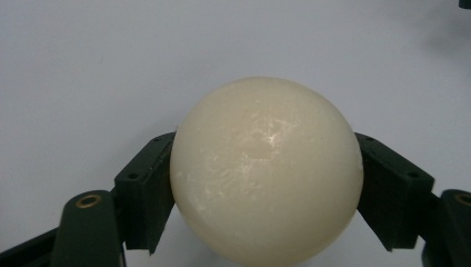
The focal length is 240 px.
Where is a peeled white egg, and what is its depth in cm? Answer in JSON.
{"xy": [267, 167], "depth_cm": 6.4}
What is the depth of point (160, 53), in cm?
19.6
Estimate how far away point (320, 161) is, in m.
0.065
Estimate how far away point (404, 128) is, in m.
0.170
